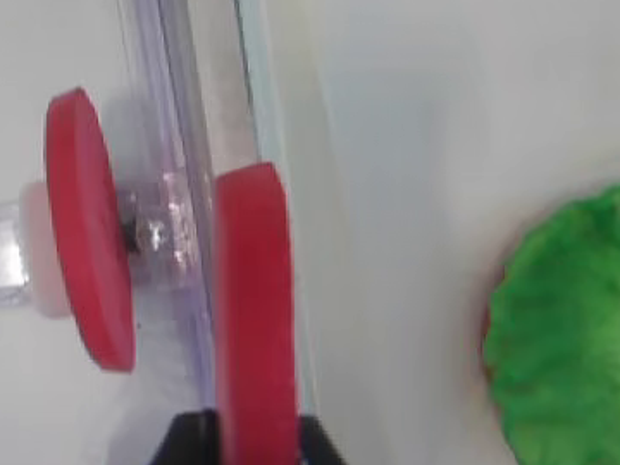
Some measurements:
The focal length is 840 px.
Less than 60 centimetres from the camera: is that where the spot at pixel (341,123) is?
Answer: Yes.
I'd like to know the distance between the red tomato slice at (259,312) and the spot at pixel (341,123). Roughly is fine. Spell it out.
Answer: Twenty centimetres.
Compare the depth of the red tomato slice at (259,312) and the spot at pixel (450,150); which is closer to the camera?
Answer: The red tomato slice at (259,312).
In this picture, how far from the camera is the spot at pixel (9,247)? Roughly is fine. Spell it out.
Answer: Twenty-seven centimetres.
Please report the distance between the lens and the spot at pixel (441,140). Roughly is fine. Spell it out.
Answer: Twenty-eight centimetres.
